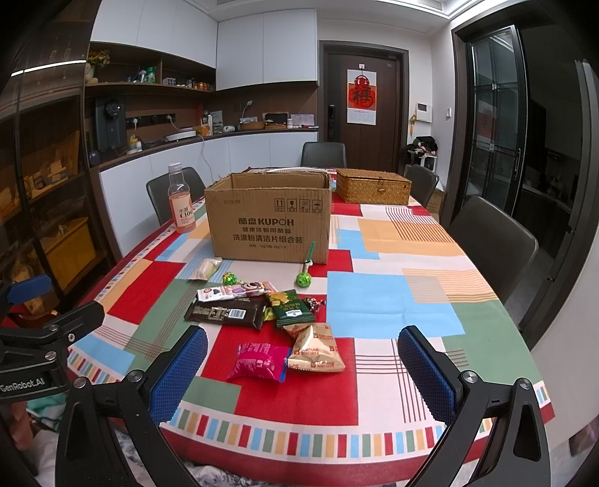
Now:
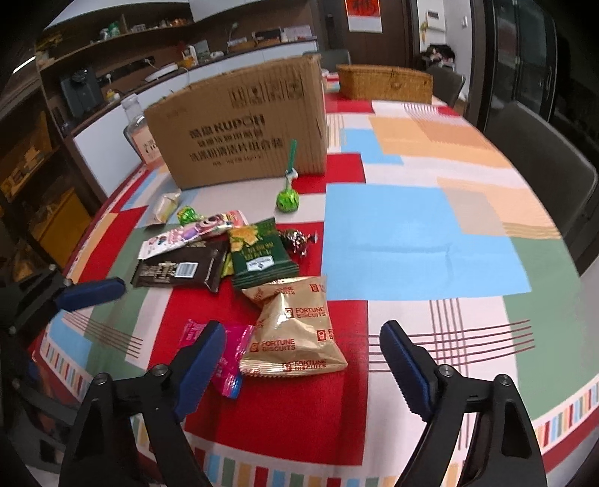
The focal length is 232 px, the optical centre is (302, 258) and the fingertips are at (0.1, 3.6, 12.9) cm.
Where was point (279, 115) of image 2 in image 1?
[304, 222]
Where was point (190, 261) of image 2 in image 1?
[240, 309]
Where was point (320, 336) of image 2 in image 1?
[331, 349]
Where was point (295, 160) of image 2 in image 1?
[312, 254]
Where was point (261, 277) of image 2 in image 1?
[294, 321]
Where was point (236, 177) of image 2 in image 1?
[265, 257]
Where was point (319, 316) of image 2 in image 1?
[330, 339]
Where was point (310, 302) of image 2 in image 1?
[325, 332]
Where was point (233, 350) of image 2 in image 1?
[279, 357]
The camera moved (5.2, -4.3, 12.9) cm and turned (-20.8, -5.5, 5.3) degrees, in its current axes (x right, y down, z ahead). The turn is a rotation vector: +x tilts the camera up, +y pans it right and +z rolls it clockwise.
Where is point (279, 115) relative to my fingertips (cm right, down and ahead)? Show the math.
In image 1: (304, 222)
Lens distortion: too large to triangulate
Depth by eye ≈ 22.0 cm
Right of the camera ≈ -2.6 cm
Down from the camera ≈ -15.8 cm
Offset = (right, down, depth) - fingertips = (-2.6, -15.8, 22.0) - (0.1, 3.6, 12.9) = (-2.7, -19.4, 9.1) cm
Would closing now pinch that exact spot? no
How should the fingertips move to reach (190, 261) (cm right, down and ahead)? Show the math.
In image 1: (240, 309)
Lens distortion: too large to triangulate
Depth by eye ≈ 21.0 cm
Right of the camera ≈ -11.1 cm
Down from the camera ≈ 0.3 cm
Offset = (right, down, depth) - fingertips = (-11.1, 0.3, 21.0) - (0.1, 3.6, 12.9) = (-11.2, -3.3, 8.1) cm
Would closing now pinch that exact spot? no
